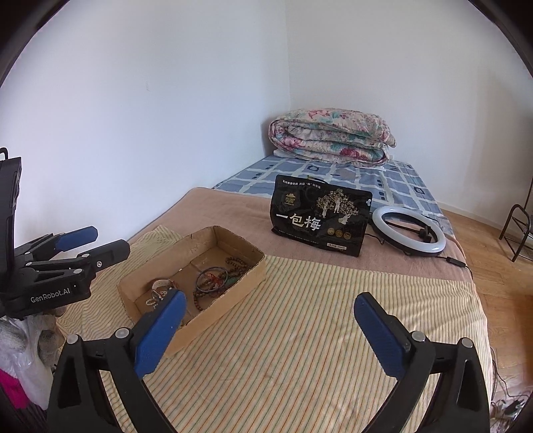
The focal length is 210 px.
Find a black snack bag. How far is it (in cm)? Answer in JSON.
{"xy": [321, 216], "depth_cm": 46.5}
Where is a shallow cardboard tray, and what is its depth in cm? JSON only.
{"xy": [245, 283], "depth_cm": 34.6}
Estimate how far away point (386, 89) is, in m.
1.059
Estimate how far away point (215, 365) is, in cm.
25.8
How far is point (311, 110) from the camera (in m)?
1.043
